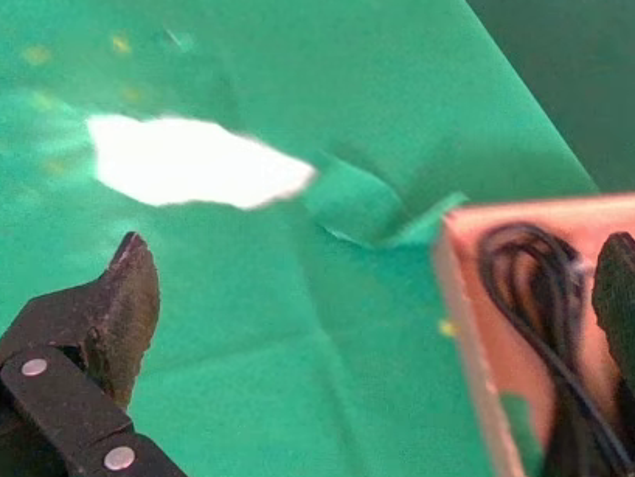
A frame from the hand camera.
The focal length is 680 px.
(1) Which sits closer to the camera, pixel 261,181 or pixel 387,384, in this frame?
A. pixel 387,384
B. pixel 261,181
Solution: A. pixel 387,384
(2) How far apart are pixel 261,181 and the box seen at 472,341 in real space, point to point?
A. 9.8 centimeters
B. 19.9 centimeters
C. 40.3 centimeters
Solution: B. 19.9 centimeters
(3) Pixel 374,31 — depth?
A. 577.8 centimeters
B. 132.3 centimeters
C. 63.3 centimeters
D. 276.5 centimeters
Solution: C. 63.3 centimeters
(4) Depth of the box seen at 472,341 from the viewer?
A. 39.5 centimeters
B. 63.9 centimeters
C. 24.5 centimeters
Solution: A. 39.5 centimeters
